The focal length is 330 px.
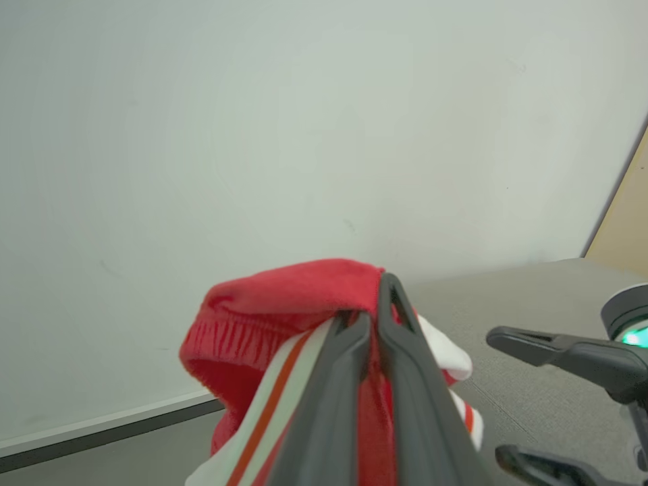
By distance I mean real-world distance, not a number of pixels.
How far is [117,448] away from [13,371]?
9.49 inches

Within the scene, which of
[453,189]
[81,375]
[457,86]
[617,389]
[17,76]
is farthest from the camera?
[453,189]

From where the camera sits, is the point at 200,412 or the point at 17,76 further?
the point at 200,412

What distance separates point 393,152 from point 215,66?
1.198ft

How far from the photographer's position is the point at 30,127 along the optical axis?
0.43m

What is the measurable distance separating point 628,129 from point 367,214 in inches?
50.58

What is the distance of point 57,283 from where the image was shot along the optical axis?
0.51 m

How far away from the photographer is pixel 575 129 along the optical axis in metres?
0.99

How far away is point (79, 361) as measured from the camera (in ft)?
1.87

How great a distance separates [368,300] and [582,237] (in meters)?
1.74

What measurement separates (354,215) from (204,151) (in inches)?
12.59

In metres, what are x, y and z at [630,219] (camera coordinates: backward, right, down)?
(-1.233, 1.304, -0.105)

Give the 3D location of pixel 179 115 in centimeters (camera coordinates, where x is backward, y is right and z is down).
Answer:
(-50.2, -20.3, -18.2)

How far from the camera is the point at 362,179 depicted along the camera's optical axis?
2.258ft

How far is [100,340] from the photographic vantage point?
1.884 feet

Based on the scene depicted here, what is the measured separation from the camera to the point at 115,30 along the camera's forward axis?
0.43 m

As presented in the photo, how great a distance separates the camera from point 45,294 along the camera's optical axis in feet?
1.68

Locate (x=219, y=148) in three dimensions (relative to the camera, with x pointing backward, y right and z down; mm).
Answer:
(-542, -160, -148)

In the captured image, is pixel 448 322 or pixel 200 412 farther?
pixel 200 412

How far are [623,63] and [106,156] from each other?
4.812ft

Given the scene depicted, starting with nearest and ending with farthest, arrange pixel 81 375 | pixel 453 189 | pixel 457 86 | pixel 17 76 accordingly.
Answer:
1. pixel 17 76
2. pixel 81 375
3. pixel 457 86
4. pixel 453 189

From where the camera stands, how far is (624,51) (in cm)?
95.2

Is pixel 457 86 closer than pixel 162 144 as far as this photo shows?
No
